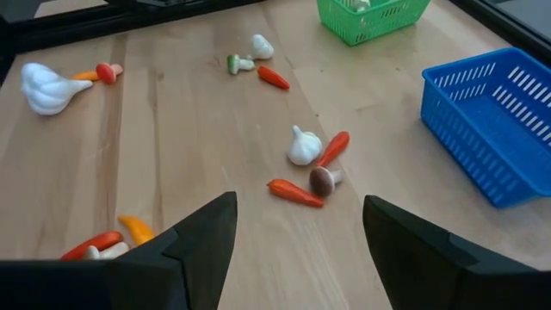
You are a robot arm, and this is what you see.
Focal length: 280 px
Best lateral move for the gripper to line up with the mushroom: right.
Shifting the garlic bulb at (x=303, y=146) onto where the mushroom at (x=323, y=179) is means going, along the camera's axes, 17 mm right, 31 mm down and 18 mm back.
